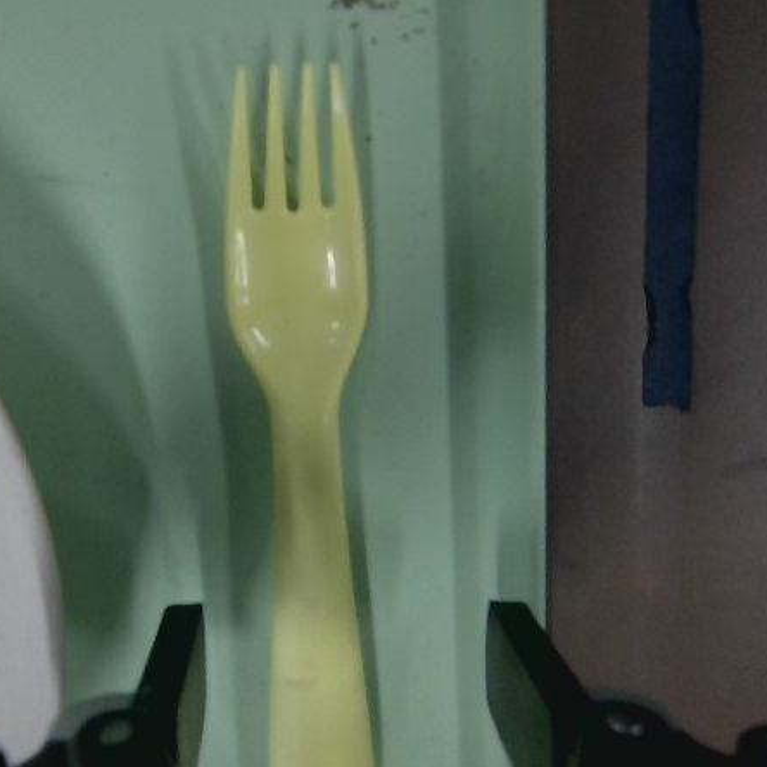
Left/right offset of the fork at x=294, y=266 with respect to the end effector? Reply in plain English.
Measured left/right from the fingertips, the fork at x=294, y=266 sits 1.0 cm to the left.
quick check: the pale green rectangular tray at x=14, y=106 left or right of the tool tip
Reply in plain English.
Horizontally, the pale green rectangular tray at x=14, y=106 is offset from the gripper to the left.
